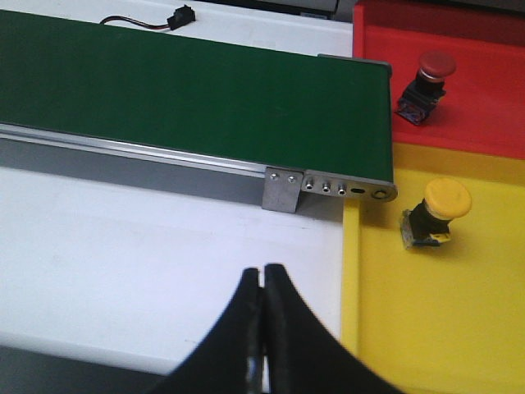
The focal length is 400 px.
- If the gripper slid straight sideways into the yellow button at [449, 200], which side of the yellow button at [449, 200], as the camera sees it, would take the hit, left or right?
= left
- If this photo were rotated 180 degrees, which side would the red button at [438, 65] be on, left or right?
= left
